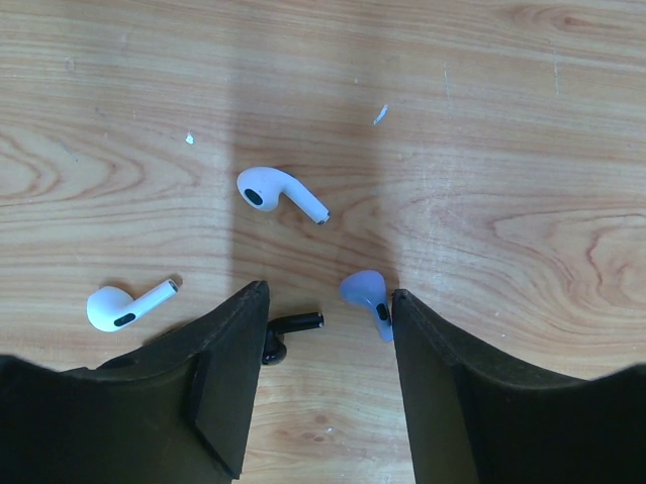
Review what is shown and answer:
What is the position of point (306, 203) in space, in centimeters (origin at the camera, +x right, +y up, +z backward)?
(-0.5, 1.3, -13.6)

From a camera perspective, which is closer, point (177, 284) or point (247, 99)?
point (247, 99)

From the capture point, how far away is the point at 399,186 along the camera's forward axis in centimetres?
13.9

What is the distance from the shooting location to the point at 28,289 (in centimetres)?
15.1

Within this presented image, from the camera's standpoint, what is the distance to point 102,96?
12.8 centimetres

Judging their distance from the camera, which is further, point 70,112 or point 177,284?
point 177,284

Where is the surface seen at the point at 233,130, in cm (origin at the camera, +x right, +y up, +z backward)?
(-3.0, 3.7, -13.2)

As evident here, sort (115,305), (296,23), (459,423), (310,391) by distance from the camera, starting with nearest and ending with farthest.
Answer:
(459,423)
(296,23)
(115,305)
(310,391)

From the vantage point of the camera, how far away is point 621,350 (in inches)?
6.37

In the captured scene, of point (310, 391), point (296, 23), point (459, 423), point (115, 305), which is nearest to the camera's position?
point (459, 423)

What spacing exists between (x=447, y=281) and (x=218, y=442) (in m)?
0.10

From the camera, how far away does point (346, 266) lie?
14.8 centimetres

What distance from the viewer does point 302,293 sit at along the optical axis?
0.499 ft

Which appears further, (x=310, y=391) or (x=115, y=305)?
(x=310, y=391)

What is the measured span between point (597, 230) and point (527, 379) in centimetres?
10.8

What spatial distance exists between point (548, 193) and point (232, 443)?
0.13 meters

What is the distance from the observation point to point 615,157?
0.14 metres

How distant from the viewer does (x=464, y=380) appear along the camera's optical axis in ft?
0.22

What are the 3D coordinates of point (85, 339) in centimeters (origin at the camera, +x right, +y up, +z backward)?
(-9.6, -3.9, -15.8)

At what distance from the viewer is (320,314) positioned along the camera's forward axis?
0.502 feet

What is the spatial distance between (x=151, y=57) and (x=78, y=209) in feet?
0.20

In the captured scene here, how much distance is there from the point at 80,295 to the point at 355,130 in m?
0.12

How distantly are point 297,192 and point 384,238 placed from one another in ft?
0.12
